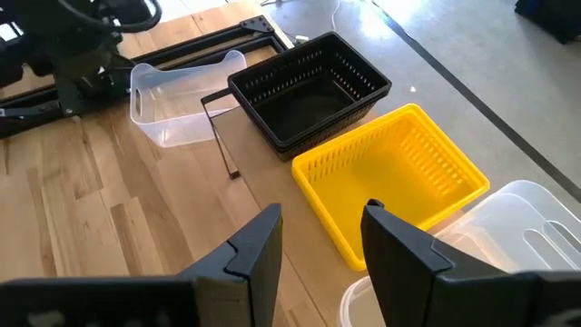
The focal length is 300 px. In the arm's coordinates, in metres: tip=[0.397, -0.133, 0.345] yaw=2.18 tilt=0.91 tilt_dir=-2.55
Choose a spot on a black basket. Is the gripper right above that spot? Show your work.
Black basket: at (311, 90)
Where the gripper would land: (296, 312)
Gap right in the picture ≈ 0.017 m
Gap up in the picture ≈ 0.278 m
Picture right, in the arm's axes = (cos(yaw), sin(yaw)) = (cos(2.18), sin(2.18)) = (-0.572, 0.820)
Picture up, in the arm's axes = (-sin(yaw), cos(yaw)) = (-0.820, -0.572)
Move = gap right × picture right + gap up × picture up = 0.017 × (-0.572, 0.820) + 0.278 × (-0.820, -0.572) = (-0.238, -0.145) m
Goal = tip + move = (0.397, -0.133) + (-0.238, -0.145) = (0.159, -0.278) m
Length of the move = √((-0.238)² + (-0.145)²) = 0.279 m
Lined up (within 0.02 m)? 0.279 ≥ 0.02, so no
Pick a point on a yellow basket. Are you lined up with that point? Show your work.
Yellow basket: at (394, 163)
Where the gripper would land: (296, 312)
Gap right in the picture ≈ 0.110 m
Gap up in the picture ≈ 0.144 m
Picture right, in the arm's axes = (cos(yaw), sin(yaw)) = (cos(2.18), sin(2.18)) = (-0.572, 0.820)
Picture up, in the arm's axes = (-sin(yaw), cos(yaw)) = (-0.820, -0.572)
Move = gap right × picture right + gap up × picture up = 0.110 × (-0.572, 0.820) + 0.144 × (-0.820, -0.572) = (-0.181, 0.008) m
Goal = tip + move = (0.397, -0.133) + (-0.181, 0.008) = (0.216, -0.125) m
Length of the move = √((-0.181)² + 0.008²) = 0.181 m
Lined up (within 0.02 m)? 0.181 ≥ 0.02, so no
